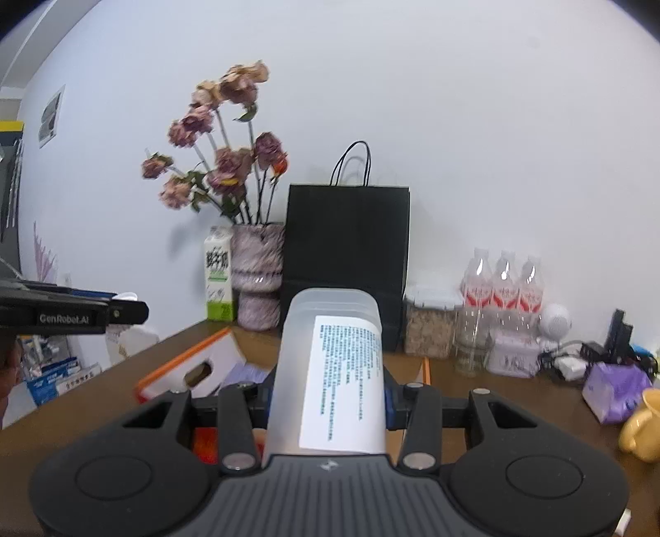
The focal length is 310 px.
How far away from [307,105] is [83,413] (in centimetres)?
78.8

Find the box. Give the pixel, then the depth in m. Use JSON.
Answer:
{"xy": [186, 366], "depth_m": 0.393}

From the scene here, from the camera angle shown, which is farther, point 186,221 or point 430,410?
point 186,221

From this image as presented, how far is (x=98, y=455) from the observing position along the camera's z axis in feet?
0.149

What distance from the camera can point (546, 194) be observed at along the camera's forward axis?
1.730 feet

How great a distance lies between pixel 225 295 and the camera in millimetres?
732

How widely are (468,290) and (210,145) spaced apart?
773 millimetres

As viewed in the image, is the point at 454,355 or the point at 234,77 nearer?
the point at 234,77

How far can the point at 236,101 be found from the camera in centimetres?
42.0

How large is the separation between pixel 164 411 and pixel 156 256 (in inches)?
39.92

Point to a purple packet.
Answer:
(615, 393)

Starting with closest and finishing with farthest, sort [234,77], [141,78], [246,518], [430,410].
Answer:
1. [246,518]
2. [430,410]
3. [234,77]
4. [141,78]

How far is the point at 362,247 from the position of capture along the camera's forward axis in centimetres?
58.2

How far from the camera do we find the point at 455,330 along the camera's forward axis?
565 mm

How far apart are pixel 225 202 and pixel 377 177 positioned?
345 millimetres

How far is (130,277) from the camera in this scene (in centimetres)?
99.0

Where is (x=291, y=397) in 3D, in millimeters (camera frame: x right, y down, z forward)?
(-12, 31, 92)

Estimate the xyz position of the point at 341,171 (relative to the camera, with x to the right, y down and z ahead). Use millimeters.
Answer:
(26, -292, 665)

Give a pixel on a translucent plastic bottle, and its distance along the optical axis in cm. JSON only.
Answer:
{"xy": [330, 372], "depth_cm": 9.7}

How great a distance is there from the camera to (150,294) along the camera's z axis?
96.6 centimetres
